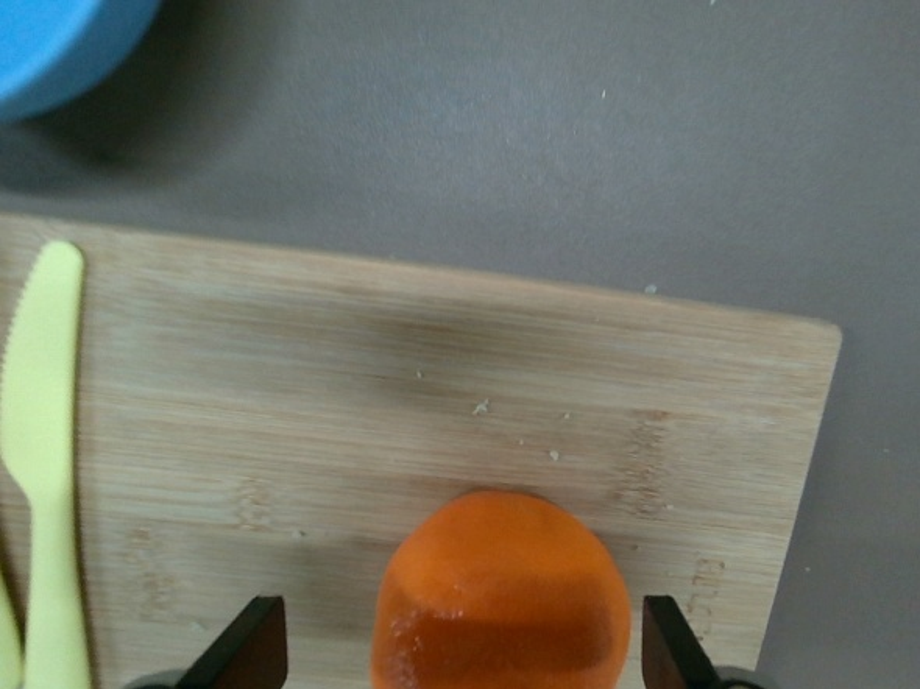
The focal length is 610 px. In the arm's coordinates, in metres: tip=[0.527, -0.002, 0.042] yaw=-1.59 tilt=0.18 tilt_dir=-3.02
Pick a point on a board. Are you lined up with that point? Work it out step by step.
Board: pixel (392, 406)
Where the gripper would land: (465, 609)
Offset right in the image ≈ -0.023 m
Offset up in the image ≈ 0.048 m
Image right, in the arm's axes = (cos(yaw), sin(yaw)) = (cos(-1.59), sin(-1.59)) = (-0.019, -1.000)
Image up, in the arm's axes = (-sin(yaw), cos(yaw)) = (1.000, -0.019)
Move = offset right × image right + offset up × image up = -0.023 × (-0.019, -1.000) + 0.048 × (1.000, -0.019) = (0.048, 0.022) m
Target = tip + move = (0.527, -0.002) + (0.048, 0.022) = (0.575, 0.020) m
Length of the move = √(0.048² + 0.022²) = 0.053 m
Lined up (within 0.02 m)? 0.053 ≥ 0.02, so no
